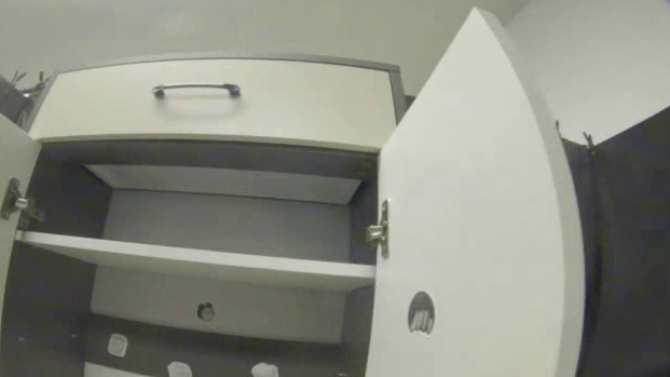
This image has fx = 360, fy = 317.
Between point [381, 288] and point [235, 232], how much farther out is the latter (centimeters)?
26.9

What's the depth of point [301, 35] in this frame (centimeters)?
166.2

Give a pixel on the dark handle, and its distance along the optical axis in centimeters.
[199, 85], 41.9cm

